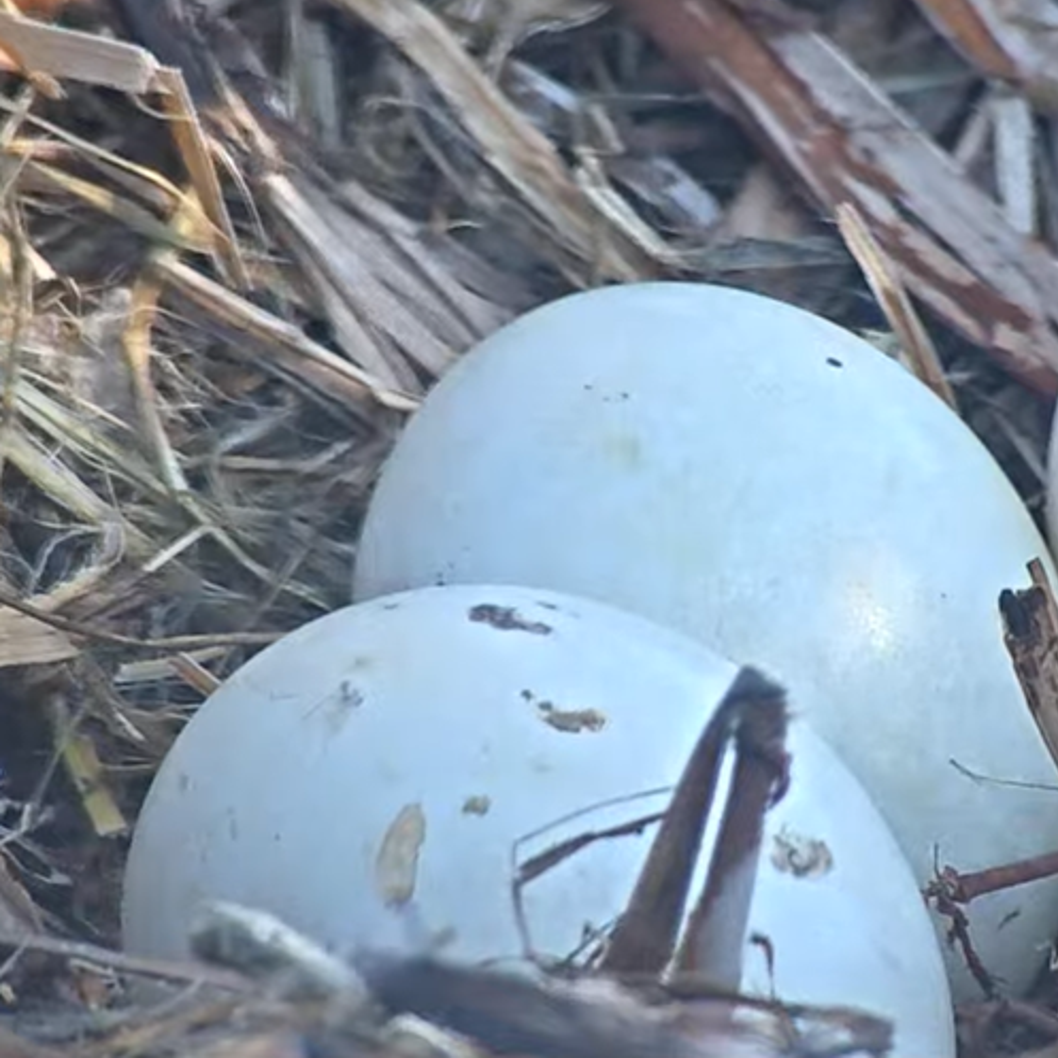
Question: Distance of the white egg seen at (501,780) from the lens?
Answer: 28.6 cm

